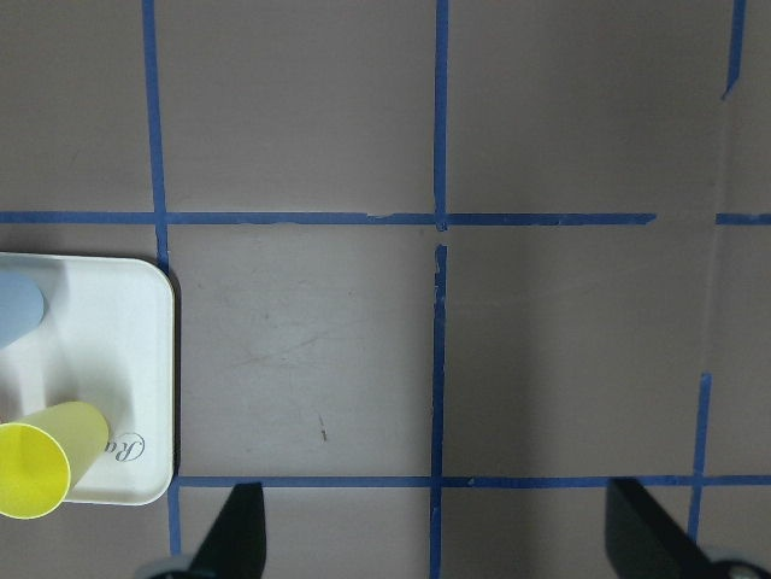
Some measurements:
Query: How far must I translate sideways so my jaws align with the IKEA cup located at x=41, y=469? Answer in a sentence.
Result: The left/right gap between the gripper fingers and the IKEA cup located at x=41, y=469 measures 0.306 m to the left.
Query: Along the approach direction, how far must the gripper still advance to reach the IKEA cup located at x=41, y=469? Answer in a sentence.
Result: Projected onto the approach axis, the distance from the fingertips to the IKEA cup located at x=41, y=469 comes to 0.298 m.
